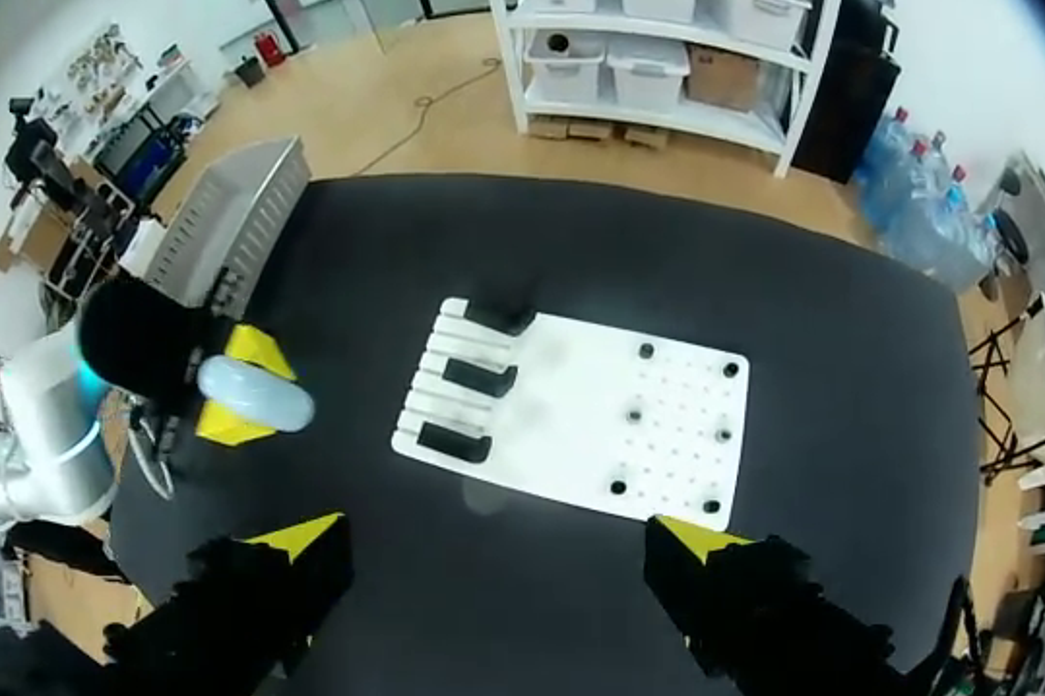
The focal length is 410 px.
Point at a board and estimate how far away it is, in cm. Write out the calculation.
Pixel: (576, 421)
Opposite edges: (555, 501), (592, 324)
Span in the image = √((592 - 555)² + (501 - 324)²) = 181 px
True span ≈ 15.8 cm
Distance from the camera = focal length · true span / span in the image = 410 · 15.8 / 181 = 35.8 cm
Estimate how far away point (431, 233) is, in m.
0.44
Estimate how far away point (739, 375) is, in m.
0.33
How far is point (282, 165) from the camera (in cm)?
46.4
